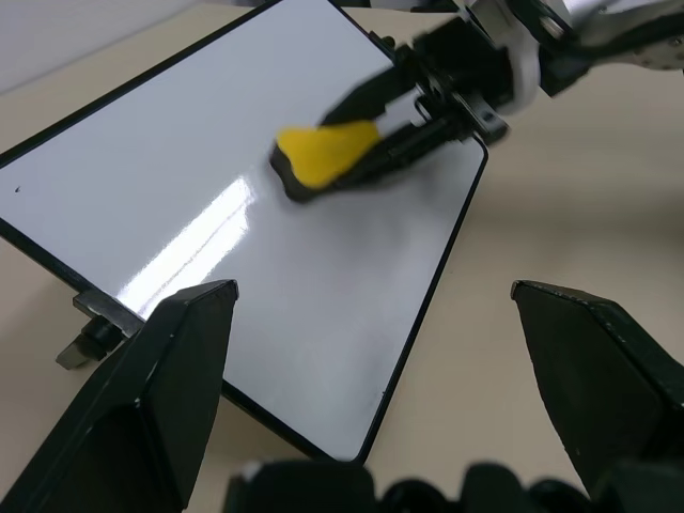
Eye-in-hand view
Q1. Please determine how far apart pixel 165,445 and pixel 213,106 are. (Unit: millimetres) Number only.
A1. 199

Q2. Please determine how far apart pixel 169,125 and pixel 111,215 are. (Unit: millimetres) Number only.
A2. 58

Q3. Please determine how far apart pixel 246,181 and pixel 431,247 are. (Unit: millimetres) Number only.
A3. 124

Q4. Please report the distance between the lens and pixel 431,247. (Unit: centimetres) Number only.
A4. 27.1

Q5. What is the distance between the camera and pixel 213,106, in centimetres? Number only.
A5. 22.3

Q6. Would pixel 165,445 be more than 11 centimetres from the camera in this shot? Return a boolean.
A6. false

